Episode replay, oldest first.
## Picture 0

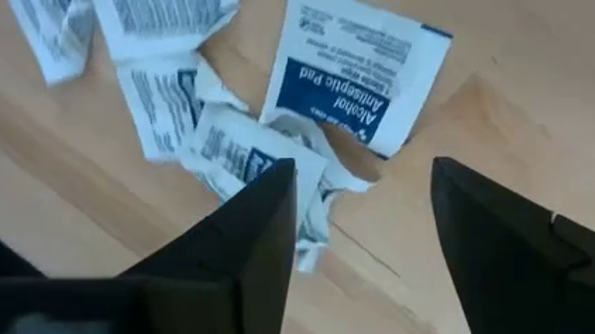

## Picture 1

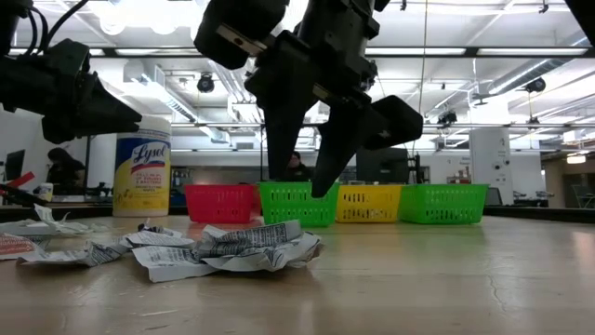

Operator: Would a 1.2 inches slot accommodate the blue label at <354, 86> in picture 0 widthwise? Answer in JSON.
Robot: {"value": true}
